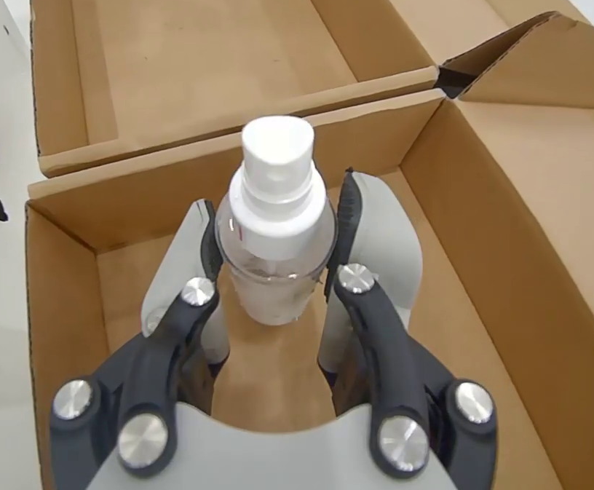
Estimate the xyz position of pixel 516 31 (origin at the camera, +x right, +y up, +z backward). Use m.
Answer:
(0.112, 0.107, -0.161)

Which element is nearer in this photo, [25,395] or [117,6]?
[25,395]

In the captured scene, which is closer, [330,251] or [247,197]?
[247,197]

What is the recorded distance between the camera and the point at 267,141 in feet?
0.258

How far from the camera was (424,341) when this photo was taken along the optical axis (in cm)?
20.2

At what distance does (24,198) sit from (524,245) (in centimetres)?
24.9

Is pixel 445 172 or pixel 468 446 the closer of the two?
pixel 468 446

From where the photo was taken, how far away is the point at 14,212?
160 millimetres

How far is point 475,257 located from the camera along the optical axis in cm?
19.8

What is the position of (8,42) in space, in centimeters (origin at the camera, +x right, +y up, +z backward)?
(-17.3, 11.9, -18.3)

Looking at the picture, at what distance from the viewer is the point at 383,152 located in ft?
0.684

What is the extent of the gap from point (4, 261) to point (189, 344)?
119 mm

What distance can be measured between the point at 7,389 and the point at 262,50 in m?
0.257

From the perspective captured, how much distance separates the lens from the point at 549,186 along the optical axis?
17.3 centimetres

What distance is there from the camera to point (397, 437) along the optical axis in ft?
0.199

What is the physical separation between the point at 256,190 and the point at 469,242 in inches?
6.17

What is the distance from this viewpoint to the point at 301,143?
7.9 centimetres
